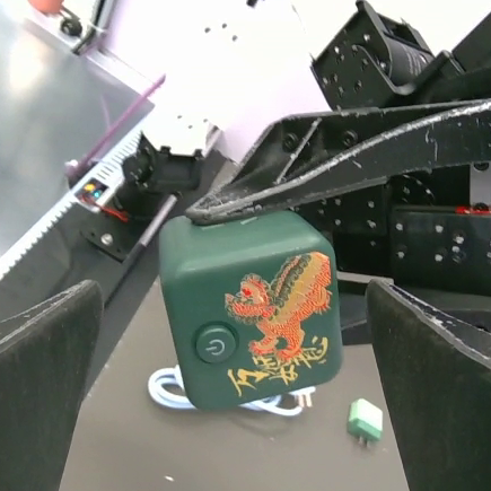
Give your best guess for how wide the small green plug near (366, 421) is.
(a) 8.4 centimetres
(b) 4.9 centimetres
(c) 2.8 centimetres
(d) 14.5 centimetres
b

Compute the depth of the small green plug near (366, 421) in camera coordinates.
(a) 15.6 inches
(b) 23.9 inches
b

